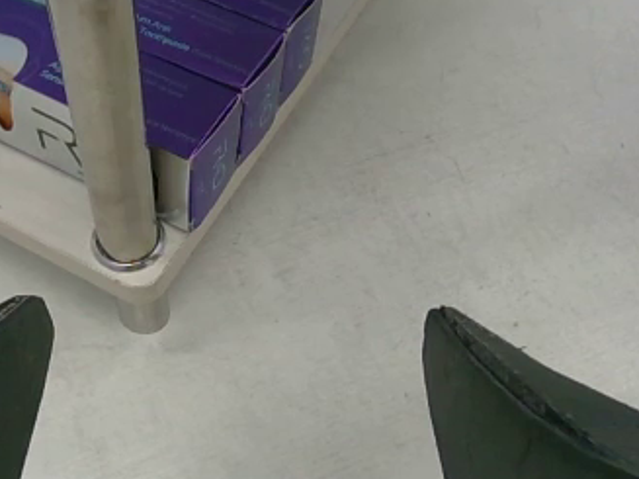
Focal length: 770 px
[INFO] range to the surface at (354,143) (cm): 44.2
[INFO] distance from camera to the surface at (229,171) (cm): 32.6
[INFO] camera range to the surface at (600,174) (cm): 44.9
[INFO] camera-to-surface at (63,145) distance (cm): 31.1
[INFO] the surface at (577,442) camera distance (cm): 8.7
[INFO] measured distance the surface at (600,174) to the surface at (577,442) (cm): 38.9
[INFO] the surface at (178,71) distance from viewpoint (cm): 30.4
[INFO] the surface at (16,476) distance from lens (cm): 13.0
